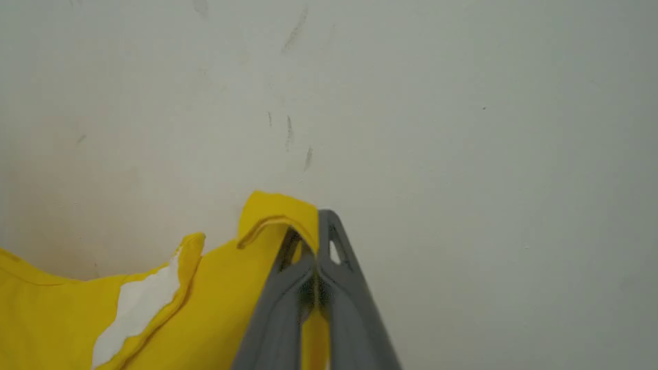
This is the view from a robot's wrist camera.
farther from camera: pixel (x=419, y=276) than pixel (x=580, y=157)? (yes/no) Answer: Yes
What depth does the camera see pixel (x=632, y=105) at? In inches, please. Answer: ~6.8 in
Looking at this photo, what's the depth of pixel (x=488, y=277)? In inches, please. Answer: ~8.7 in
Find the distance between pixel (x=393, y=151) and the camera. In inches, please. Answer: ~8.4 in
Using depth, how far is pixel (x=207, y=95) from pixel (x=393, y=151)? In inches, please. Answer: ~5.3 in
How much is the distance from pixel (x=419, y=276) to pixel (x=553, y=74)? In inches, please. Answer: ~5.6 in
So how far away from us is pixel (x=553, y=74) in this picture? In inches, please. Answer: ~7.1 in
